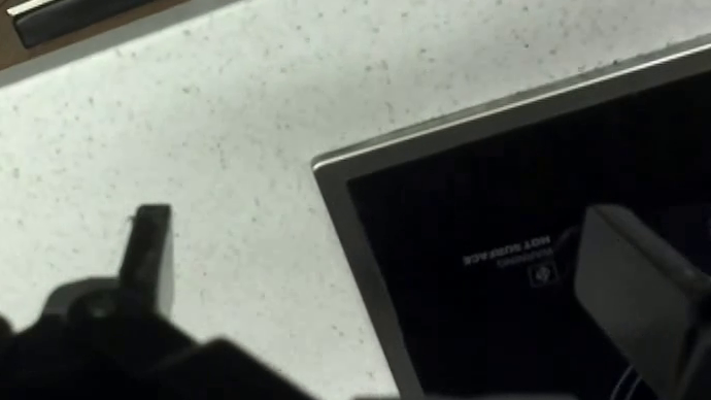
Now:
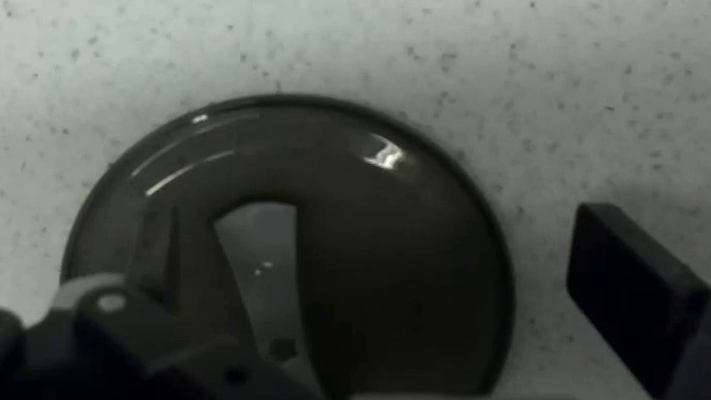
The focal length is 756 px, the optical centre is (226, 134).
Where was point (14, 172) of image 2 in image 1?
out of view
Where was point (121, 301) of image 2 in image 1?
on the gripper
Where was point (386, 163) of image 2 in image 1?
hidden
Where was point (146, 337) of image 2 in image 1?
on the gripper
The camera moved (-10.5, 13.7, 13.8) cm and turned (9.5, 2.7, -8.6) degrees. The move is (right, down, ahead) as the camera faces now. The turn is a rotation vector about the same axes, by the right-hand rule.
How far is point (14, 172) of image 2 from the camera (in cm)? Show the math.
Same point in image 1: out of view, so can't triangulate
Estimated depth: about 18.7 cm
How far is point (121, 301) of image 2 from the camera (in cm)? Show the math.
Same point in image 1: it moves with the camera, so can't triangulate
Estimated depth: about 11.7 cm
